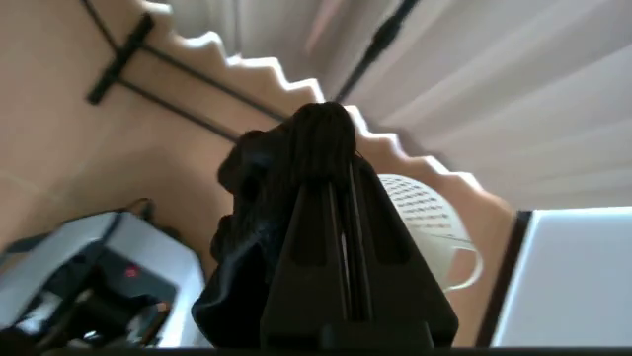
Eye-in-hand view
**Quick check: how far is the spot at pixel (256,102) from the spot at pixel (390,72)? In m, please.**
about 0.527 m

**For my depth test, please say which of the spot at pixel (409,176) and the spot at pixel (37,143) is the farther object.**
the spot at pixel (409,176)

**The spot at pixel (552,97) nearer to the lens than the spot at pixel (388,108)? Return a boolean.**
true

**Which is the more faraway one, the spot at pixel (390,72) or the spot at pixel (256,102)?**
the spot at pixel (256,102)

**camera to the spot at pixel (453,260) distance pls
In m, please.**
about 1.029 m

**What is the true 3D distance from the spot at pixel (37,143) to the spot at pixel (409,176)? In m, please.**
about 1.351 m

